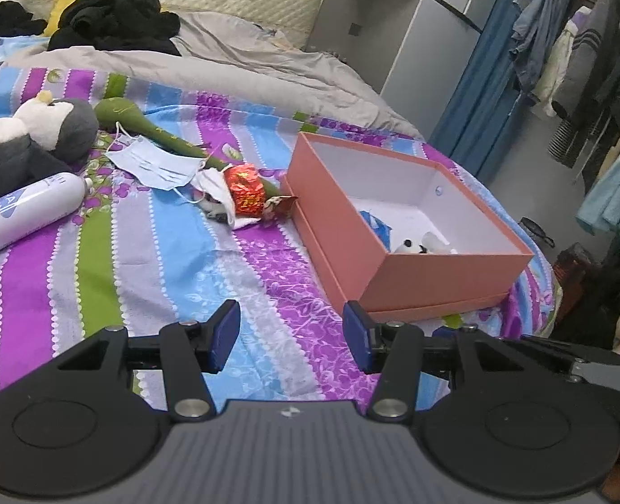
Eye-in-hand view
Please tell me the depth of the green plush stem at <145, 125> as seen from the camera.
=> Its depth is about 0.570m.
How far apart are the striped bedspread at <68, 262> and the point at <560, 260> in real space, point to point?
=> About 2.043m apart.
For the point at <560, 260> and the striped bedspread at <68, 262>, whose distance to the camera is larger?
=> Farther: the point at <560, 260>
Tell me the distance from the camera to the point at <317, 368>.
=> Estimated at 0.350m.
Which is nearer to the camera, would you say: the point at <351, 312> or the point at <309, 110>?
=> Closer: the point at <351, 312>
